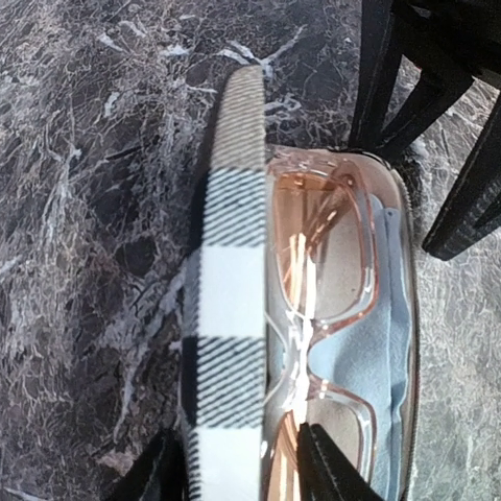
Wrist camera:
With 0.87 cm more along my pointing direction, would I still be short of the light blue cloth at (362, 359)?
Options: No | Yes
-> Yes
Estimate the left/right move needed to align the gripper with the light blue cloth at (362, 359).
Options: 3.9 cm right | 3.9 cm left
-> 3.9 cm right
